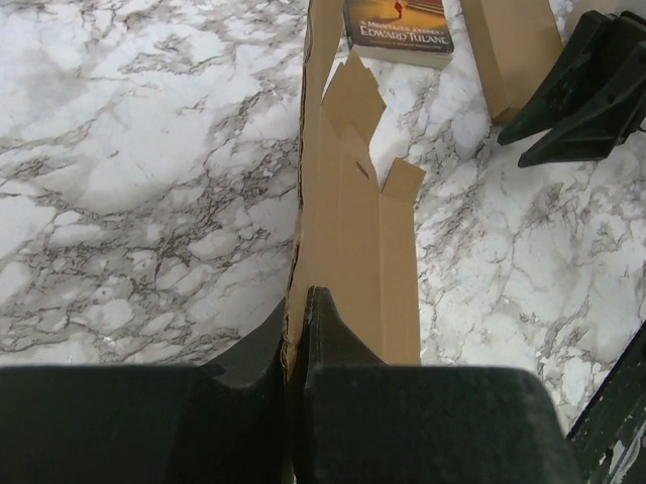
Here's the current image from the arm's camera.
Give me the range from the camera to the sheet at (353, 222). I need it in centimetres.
31.0 centimetres, roughly.
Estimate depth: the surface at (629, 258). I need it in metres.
That's 0.529 metres.
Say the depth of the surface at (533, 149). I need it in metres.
Depth: 0.353 metres.
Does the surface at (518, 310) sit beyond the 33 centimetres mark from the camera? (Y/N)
Y
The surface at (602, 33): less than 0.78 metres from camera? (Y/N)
Y
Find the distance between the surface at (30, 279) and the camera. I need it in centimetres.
That's 27.9 centimetres.
